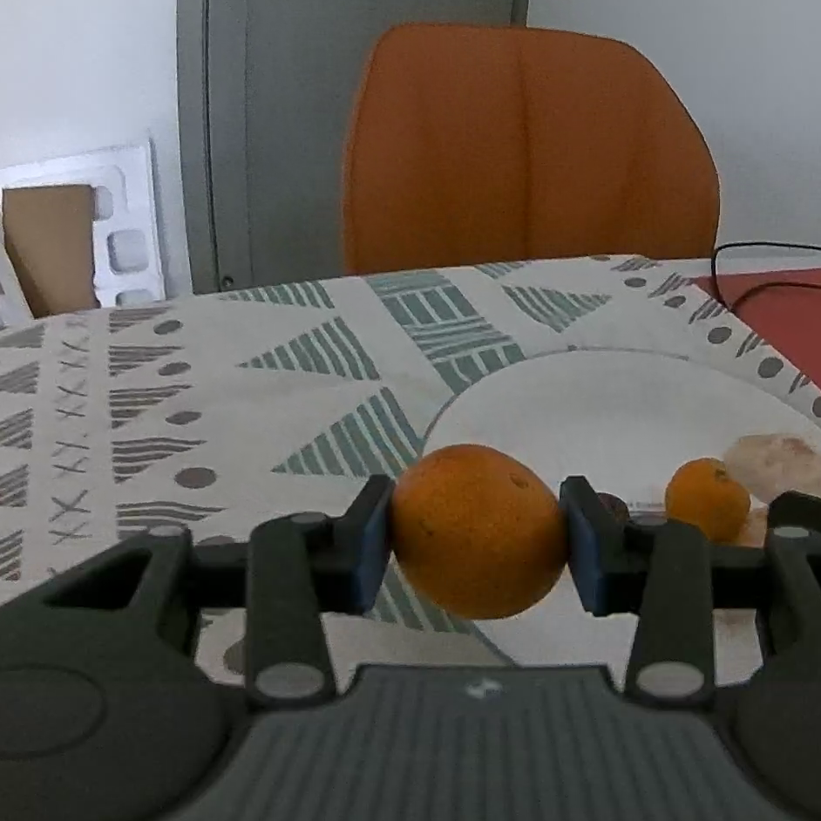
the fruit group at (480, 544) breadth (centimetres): 3.4
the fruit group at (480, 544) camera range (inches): 4.7
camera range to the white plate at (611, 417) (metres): 0.322
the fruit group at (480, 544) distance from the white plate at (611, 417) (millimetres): 211
